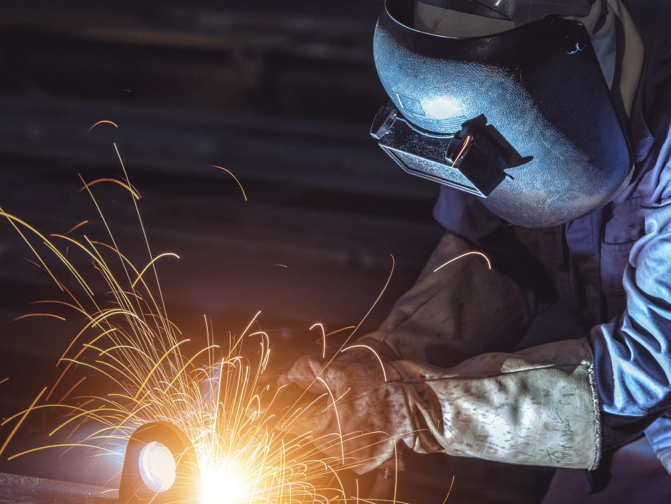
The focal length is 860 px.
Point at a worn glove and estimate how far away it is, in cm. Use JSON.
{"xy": [458, 408], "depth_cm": 98.8}
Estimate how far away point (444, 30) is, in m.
0.846
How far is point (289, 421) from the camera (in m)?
0.965
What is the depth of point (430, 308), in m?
1.189
